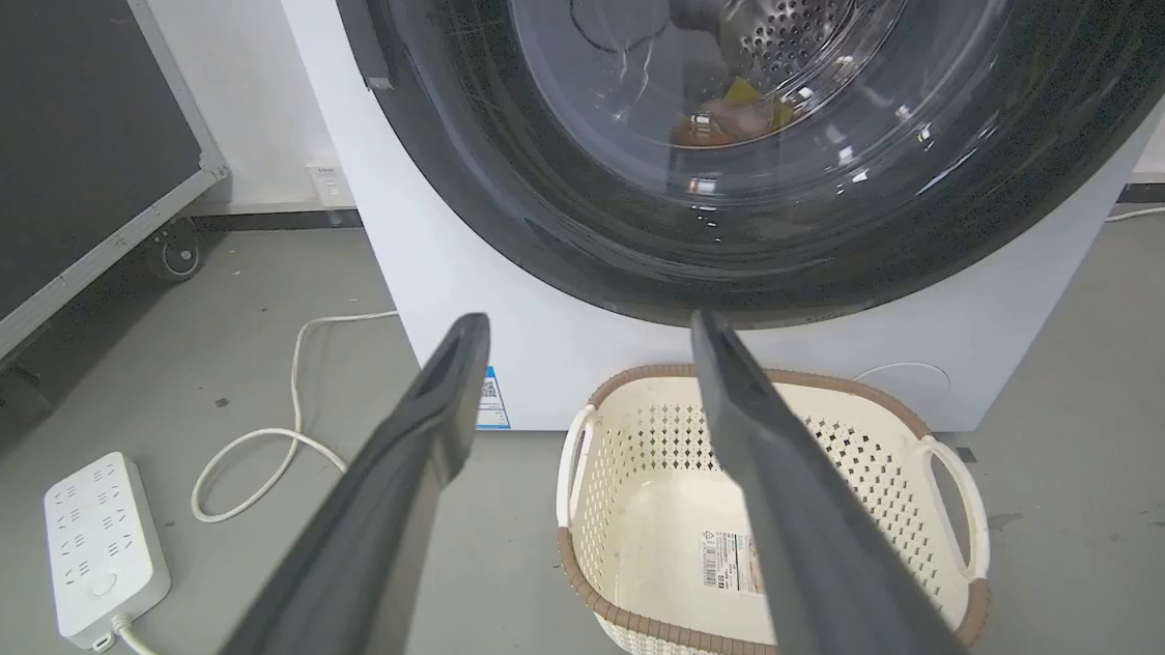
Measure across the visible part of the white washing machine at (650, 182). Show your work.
Actual size ≈ 60.1 cm
Endpoints: (349, 182), (1125, 182)
Size in the image = 1125 - 349 = 776 px
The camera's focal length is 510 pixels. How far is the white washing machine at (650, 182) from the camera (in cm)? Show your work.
Distance = focal length × actual size / size in the image = 510 × 60.1 / 776 = 39.5 cm
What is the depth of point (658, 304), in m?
0.417
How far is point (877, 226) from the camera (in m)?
0.361
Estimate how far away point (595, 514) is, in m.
0.475
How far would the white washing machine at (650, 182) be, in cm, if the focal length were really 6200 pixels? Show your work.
Distance = focal length × actual size / size in the image = 6200 × 60.1 / 776 = 480.2 cm
